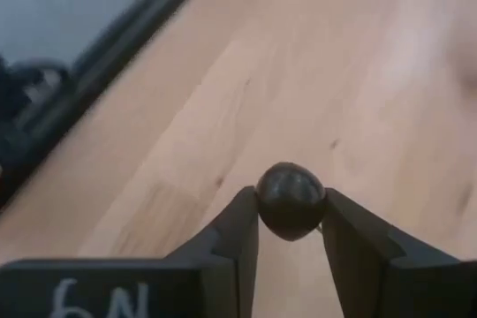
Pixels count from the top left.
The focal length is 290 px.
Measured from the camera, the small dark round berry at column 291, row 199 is 0.091 m away.
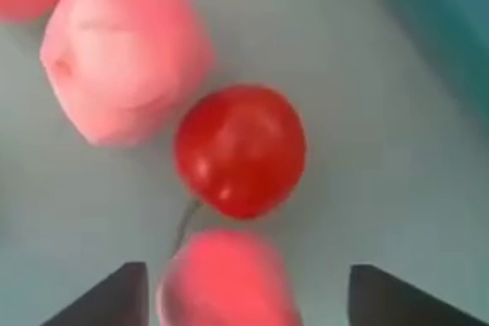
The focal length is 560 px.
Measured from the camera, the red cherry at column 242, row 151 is 0.104 m away.
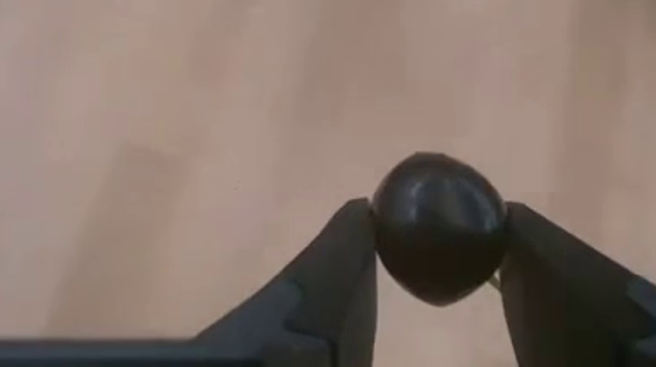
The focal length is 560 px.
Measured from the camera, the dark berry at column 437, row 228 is 0.094 m away.
